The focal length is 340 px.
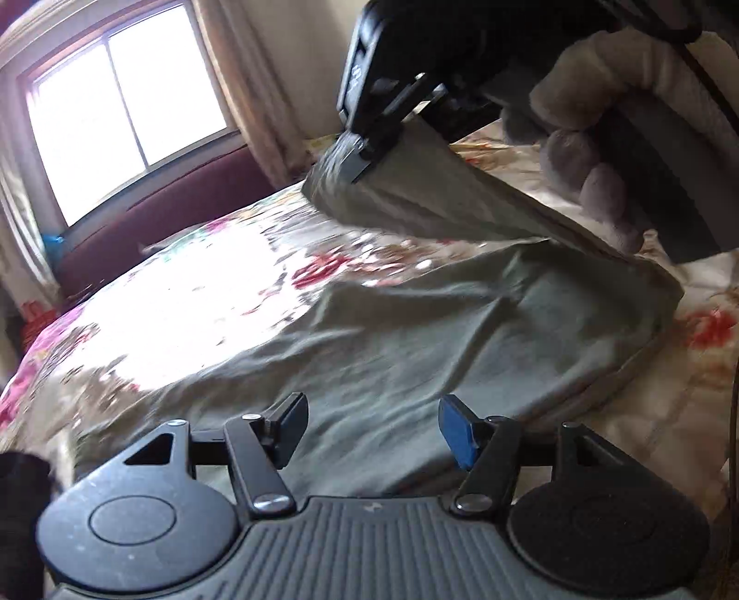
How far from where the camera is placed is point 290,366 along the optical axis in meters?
0.25

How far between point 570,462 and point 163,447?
0.353ft

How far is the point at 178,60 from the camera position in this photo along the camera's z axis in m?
1.62

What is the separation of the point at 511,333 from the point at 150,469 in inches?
8.92

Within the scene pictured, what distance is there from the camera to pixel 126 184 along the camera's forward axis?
1746 millimetres

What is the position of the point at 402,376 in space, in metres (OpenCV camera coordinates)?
(0.020, 0.038, 0.224)

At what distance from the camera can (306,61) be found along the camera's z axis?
1849 mm

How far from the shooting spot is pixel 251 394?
240mm

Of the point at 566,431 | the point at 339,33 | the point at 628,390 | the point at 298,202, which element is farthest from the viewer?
the point at 339,33

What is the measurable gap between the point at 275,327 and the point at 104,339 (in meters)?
0.43

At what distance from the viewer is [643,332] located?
183 mm

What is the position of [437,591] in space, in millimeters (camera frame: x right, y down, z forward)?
(10, 40, 38)

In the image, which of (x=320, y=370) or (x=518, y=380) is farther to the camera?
(x=320, y=370)

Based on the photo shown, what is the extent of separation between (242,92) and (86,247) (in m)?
1.41

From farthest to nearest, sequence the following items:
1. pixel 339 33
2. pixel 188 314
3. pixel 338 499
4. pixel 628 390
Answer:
pixel 339 33
pixel 188 314
pixel 628 390
pixel 338 499

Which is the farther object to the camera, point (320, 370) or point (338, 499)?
point (320, 370)

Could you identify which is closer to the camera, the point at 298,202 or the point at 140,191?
the point at 298,202

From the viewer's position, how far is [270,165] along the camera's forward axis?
1987mm

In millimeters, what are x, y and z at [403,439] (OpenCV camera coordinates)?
(17, 66, 180)

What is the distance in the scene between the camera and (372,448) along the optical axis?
0.593 feet

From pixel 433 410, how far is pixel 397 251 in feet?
0.89

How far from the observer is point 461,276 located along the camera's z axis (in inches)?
11.94

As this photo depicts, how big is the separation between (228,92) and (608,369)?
2.40m
